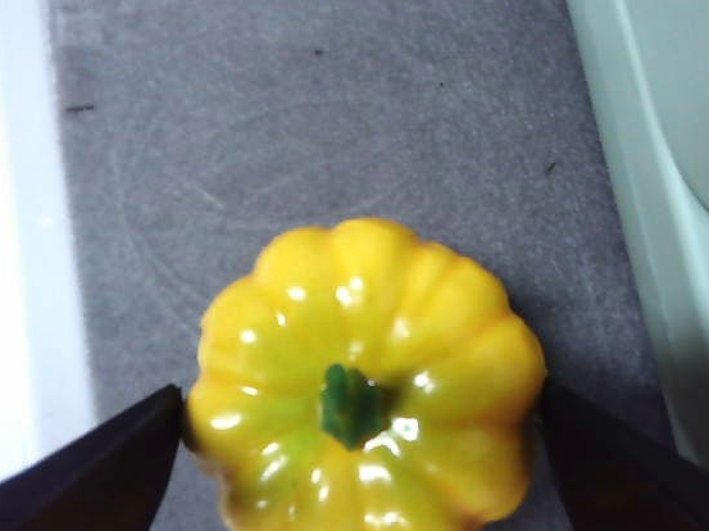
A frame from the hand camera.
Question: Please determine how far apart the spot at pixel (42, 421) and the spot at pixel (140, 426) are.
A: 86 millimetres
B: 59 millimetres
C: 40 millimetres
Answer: A

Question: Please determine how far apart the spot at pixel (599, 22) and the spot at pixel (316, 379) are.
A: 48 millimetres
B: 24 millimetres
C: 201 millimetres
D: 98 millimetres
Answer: D

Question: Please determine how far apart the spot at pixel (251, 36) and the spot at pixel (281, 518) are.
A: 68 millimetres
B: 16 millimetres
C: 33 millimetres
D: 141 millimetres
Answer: D

